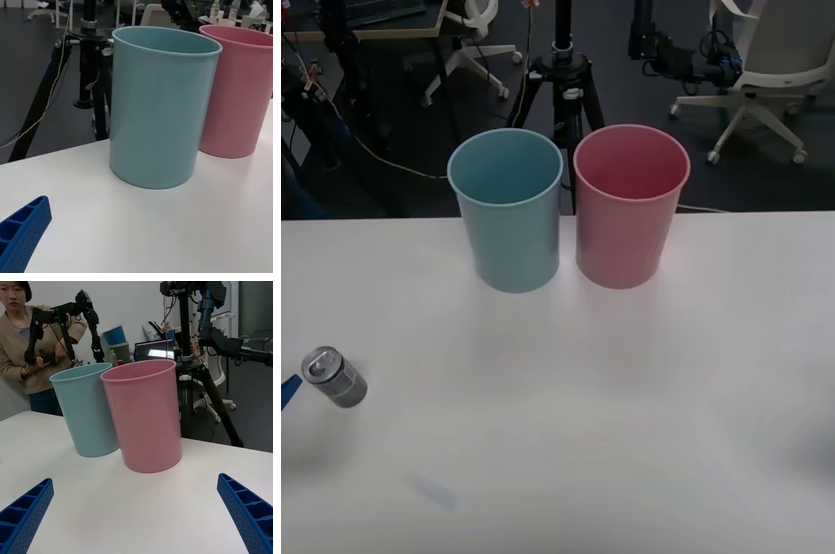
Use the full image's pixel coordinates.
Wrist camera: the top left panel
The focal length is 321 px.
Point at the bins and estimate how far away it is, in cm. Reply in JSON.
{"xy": [165, 105], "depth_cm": 43.7}
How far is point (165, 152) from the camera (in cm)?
47.5
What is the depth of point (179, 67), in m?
0.414
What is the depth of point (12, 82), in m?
2.920
